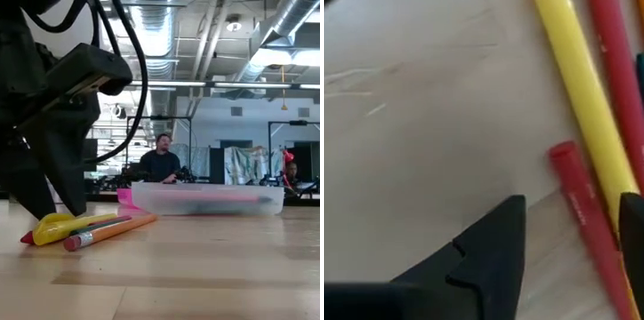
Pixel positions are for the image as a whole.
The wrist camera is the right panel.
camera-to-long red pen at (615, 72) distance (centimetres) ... 11.0
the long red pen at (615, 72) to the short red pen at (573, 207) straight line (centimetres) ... 4.2
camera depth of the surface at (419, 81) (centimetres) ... 10.3
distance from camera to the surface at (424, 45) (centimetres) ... 10.2
